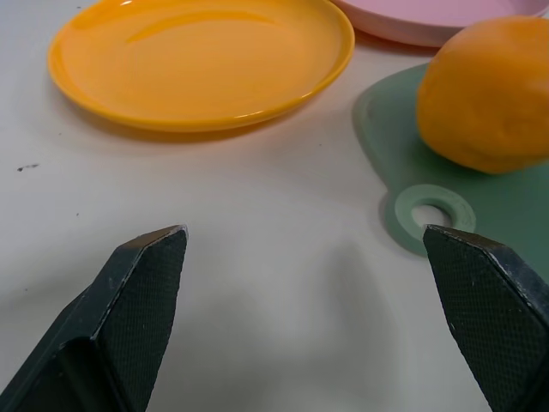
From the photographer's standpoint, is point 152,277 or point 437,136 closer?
point 152,277

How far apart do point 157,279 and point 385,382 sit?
0.084 meters

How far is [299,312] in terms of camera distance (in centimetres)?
12.7

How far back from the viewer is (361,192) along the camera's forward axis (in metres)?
0.163

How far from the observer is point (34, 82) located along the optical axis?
0.227 meters

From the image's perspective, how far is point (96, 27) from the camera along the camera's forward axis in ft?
0.812

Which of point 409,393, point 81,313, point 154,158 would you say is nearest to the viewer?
point 81,313

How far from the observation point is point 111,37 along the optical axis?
0.818 ft

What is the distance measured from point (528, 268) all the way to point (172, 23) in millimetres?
290

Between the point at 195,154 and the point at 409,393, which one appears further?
the point at 195,154

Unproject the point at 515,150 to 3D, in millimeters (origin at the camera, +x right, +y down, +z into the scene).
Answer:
(97, -23, 135)

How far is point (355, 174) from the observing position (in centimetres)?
17.1

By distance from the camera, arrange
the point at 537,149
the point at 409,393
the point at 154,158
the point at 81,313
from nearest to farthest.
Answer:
the point at 81,313, the point at 409,393, the point at 537,149, the point at 154,158

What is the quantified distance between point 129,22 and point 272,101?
14.9 centimetres

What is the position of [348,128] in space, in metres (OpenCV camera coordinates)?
(0.042, -0.045, 0.193)

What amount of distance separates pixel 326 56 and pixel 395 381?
19.9cm

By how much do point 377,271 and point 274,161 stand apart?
77 mm

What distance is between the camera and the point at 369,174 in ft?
0.559

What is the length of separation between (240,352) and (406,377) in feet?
0.185

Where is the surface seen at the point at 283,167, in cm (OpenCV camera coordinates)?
(0.5, -2.0, 17.6)

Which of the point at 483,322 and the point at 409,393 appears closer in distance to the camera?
the point at 483,322

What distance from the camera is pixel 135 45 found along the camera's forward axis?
249mm

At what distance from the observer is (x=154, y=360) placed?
74 millimetres
